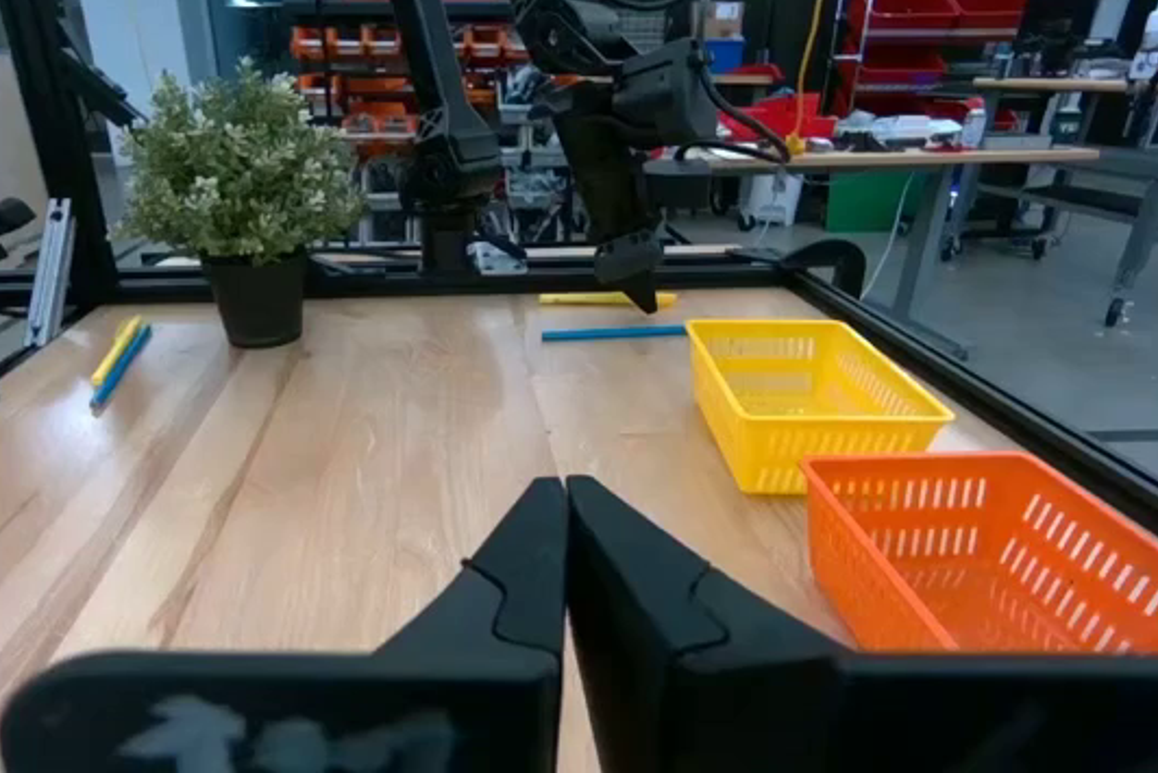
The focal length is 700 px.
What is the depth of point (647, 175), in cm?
60.5
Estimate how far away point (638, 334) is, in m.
0.636
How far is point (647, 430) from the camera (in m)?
0.472
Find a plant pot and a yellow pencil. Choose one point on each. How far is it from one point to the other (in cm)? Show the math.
Plant pot: at (260, 292), depth ≈ 57.4 cm
Yellow pencil: at (133, 323), depth ≈ 64.0 cm
Gap in the image plane ≈ 14.0 cm
Depth gap = 64.0 - 57.4 = 6.6 cm
Total distance = √(gap in the image plane² + depth gap²) = √(14.0² + 6.6²) = 15.5 cm
